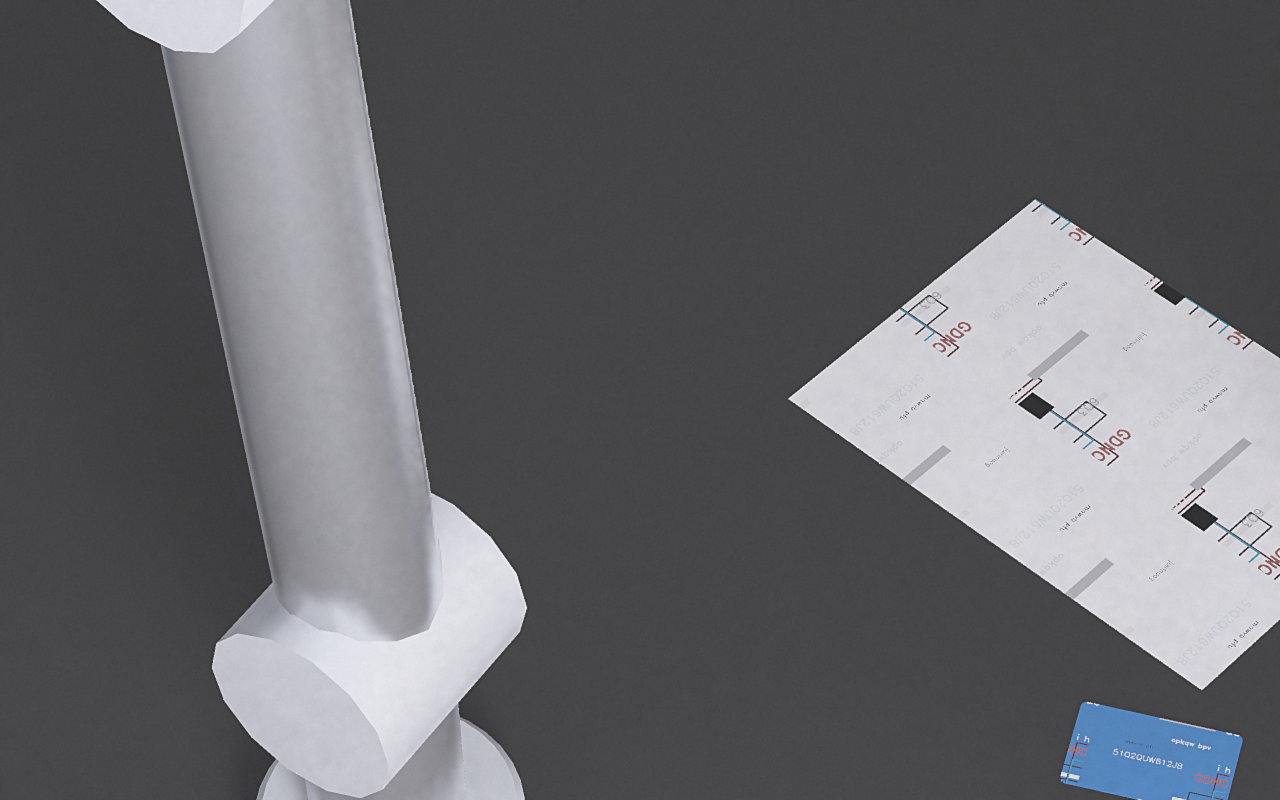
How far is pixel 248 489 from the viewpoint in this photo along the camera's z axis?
95.60 inches

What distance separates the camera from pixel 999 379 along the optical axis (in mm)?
2469

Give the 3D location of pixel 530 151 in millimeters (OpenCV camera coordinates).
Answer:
(-64, -146, 2594)

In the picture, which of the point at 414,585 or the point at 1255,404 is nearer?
the point at 414,585

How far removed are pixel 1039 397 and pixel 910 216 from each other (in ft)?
0.508

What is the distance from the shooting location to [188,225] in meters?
2.560

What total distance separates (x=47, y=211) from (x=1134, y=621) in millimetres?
684

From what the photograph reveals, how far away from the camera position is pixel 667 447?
2441 millimetres

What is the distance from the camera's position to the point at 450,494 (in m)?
2.423

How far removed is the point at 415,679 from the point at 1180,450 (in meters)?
0.540

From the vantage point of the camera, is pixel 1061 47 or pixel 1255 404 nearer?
pixel 1255 404

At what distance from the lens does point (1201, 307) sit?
250.1cm

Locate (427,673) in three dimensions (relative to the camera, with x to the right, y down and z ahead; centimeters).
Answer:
(-10.1, 13.0, 209.3)

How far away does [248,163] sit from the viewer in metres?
1.851

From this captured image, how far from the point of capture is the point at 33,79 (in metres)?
2.642

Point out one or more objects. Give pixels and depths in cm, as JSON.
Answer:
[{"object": "card", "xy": [1149, 756], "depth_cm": 229.5}]

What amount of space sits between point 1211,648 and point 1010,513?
5.45 inches
